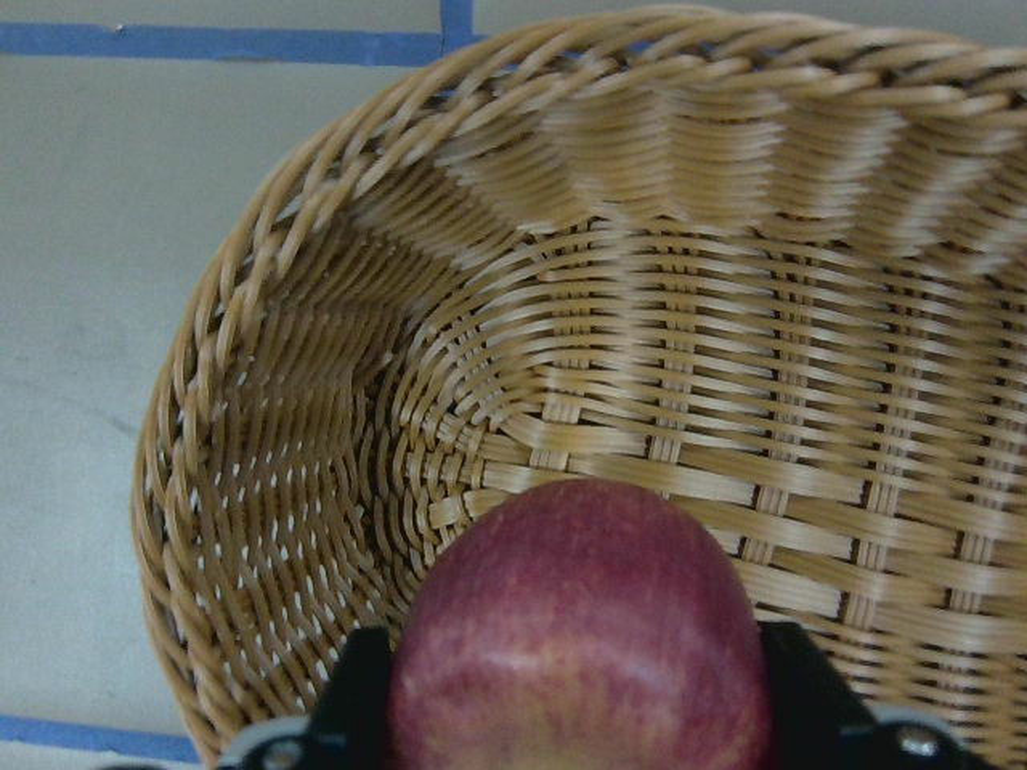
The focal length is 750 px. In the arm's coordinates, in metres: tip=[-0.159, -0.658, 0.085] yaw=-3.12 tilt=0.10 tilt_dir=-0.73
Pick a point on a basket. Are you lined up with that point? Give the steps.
Basket: pixel (697, 255)
Spot straight below the gripper: (571, 653)
Error right in the picture ≈ 0.037 m
Error up in the picture ≈ 0.091 m
Picture right, in the arm's axes = (cos(yaw), sin(yaw)) = (cos(-3.12), sin(-3.12)) = (-1.000, -0.022)
Picture up, in the arm's axes = (-sin(yaw), cos(yaw)) = (0.022, -1.000)
Move = error right × picture right + error up × picture up = 0.037 × (-1.000, -0.022) + 0.091 × (0.022, -1.000) = (-0.035, -0.092) m
Target = tip + move = (-0.159, -0.658) + (-0.035, -0.092) = (-0.194, -0.750) m
Length of the move = √((-0.035)² + (-0.092)²) = 0.098 m
Lined up (within 0.02 m)? 0.098 ≥ 0.02, so no
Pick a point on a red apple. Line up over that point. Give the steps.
Red apple: pixel (583, 632)
Spot straight below the gripper: (571, 653)
Error right in the picture ≈ 0.002 m
Error up in the picture ≈ 0.020 m
Picture right, in the arm's axes = (cos(yaw), sin(yaw)) = (cos(-3.12), sin(-3.12)) = (-1.000, -0.022)
Picture up, in the arm's axes = (-sin(yaw), cos(yaw)) = (0.022, -1.000)
Move = error right × picture right + error up × picture up = 0.002 × (-1.000, -0.022) + 0.020 × (0.022, -1.000) = (-0.002, -0.020) m
Target = tip + move = (-0.159, -0.658) + (-0.002, -0.020) = (-0.161, -0.678) m
Length of the move = √((-0.002)² + (-0.020)²) = 0.02010 m
Lined up to begin with (within 0.02 m)? 0.02010 ≥ 0.02, so no
